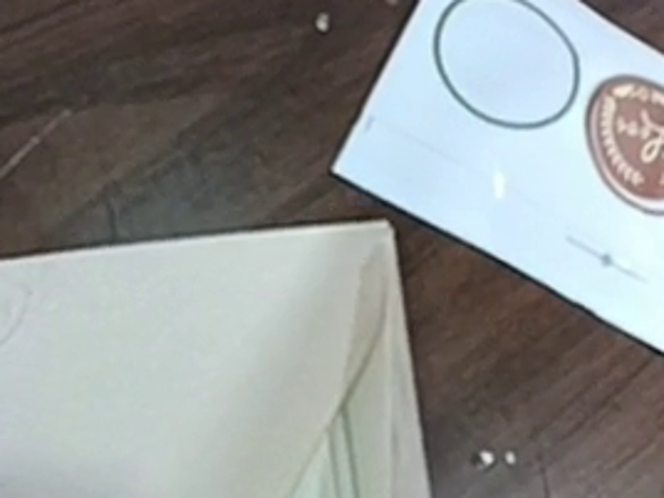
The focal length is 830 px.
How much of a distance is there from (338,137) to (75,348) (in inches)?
2.43

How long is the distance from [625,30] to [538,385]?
87 millimetres

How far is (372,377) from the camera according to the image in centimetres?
14.4

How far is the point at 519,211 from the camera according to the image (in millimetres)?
161

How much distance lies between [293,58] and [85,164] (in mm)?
45

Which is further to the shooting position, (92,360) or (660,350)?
(660,350)

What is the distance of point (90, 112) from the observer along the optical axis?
0.147 meters

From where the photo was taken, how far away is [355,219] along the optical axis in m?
0.154

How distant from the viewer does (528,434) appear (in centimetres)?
15.2

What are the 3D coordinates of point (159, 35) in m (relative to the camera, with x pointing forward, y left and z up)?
(0.154, 0.033, 0.041)

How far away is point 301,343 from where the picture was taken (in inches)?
5.64

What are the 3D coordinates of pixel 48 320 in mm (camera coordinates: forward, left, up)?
(135, 48, -11)

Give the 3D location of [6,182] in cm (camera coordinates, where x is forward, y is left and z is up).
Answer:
(14.0, 5.7, 1.3)

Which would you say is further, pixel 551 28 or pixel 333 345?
pixel 551 28

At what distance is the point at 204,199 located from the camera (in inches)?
5.82

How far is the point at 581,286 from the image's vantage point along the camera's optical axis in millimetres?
162

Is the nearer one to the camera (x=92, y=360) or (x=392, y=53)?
(x=92, y=360)

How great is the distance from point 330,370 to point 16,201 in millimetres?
63

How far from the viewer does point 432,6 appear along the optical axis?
0.549ft

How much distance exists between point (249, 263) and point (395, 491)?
4.7 centimetres
